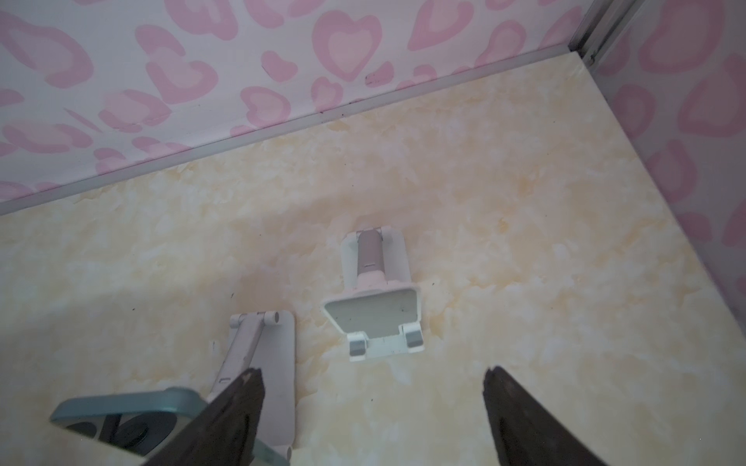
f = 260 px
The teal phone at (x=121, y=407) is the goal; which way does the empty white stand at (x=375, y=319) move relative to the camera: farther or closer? Closer
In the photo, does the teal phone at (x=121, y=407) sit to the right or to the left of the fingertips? Left
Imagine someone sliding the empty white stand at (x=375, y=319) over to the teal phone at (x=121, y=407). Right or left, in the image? Left
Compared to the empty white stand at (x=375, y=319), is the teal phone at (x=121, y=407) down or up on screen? Down
